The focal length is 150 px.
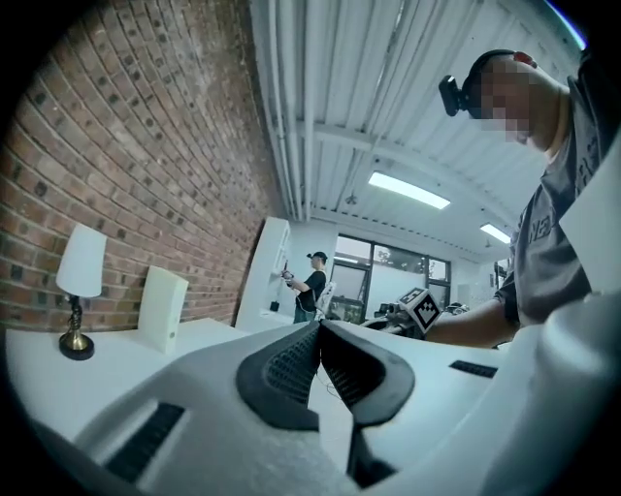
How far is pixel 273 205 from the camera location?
205.7cm

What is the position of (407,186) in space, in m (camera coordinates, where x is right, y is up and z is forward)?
(1.125, 0.771, 1.550)

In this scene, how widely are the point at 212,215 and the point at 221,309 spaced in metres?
0.897

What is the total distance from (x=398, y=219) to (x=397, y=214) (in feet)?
0.625

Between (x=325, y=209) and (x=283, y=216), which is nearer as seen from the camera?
(x=283, y=216)

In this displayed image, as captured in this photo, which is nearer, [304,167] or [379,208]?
[304,167]

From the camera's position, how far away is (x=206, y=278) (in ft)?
3.098

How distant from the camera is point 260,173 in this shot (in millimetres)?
1419

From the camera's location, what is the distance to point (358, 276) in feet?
10.949

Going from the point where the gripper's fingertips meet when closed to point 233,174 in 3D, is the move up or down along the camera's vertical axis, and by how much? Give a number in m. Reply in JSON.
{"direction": "up", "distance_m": 0.633}

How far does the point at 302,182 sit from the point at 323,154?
0.531 meters

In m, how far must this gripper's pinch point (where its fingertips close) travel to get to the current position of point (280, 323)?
1.593

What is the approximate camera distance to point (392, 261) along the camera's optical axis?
3.418 meters

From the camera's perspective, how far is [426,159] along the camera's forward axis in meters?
1.382

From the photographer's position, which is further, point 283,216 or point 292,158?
point 283,216

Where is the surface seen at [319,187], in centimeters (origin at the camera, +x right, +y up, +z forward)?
(8.5, 115.2, 261.0)

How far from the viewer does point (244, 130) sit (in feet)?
2.945

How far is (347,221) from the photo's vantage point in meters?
3.255

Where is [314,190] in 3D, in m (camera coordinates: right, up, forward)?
(-0.006, 1.138, 2.716)

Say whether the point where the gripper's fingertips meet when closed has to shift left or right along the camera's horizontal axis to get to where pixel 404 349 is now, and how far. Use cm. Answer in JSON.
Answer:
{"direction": "right", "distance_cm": 3.6}

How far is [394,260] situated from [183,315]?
12.899 feet

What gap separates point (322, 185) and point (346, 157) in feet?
2.522

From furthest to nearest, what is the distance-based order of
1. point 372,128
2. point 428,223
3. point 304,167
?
point 428,223
point 304,167
point 372,128

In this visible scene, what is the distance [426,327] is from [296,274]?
2.769 meters

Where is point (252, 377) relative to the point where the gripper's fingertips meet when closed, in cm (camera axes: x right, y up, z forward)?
(-3.1, 0.6, -6.8)

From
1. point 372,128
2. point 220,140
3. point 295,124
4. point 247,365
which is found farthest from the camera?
point 372,128

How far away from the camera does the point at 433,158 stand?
4.554 feet
